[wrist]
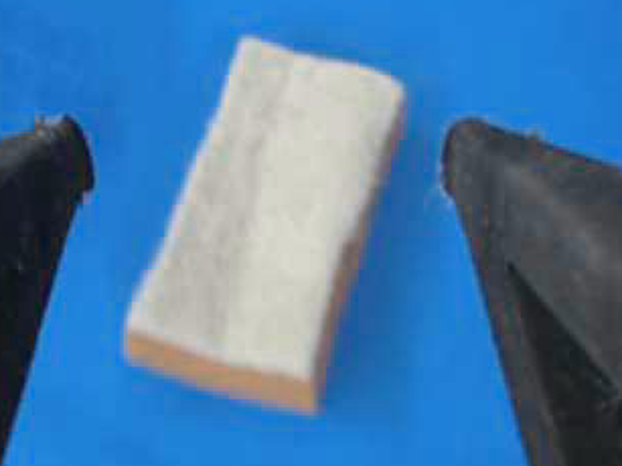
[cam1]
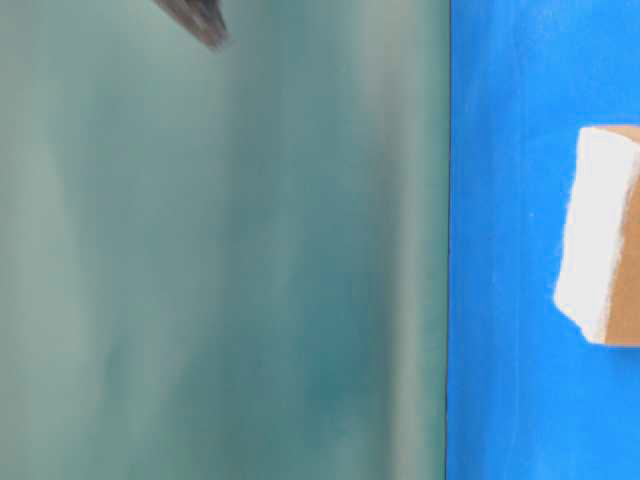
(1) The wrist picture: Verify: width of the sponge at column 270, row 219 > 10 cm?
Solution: no
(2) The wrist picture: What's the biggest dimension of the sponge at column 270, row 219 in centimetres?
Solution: 11.1 cm
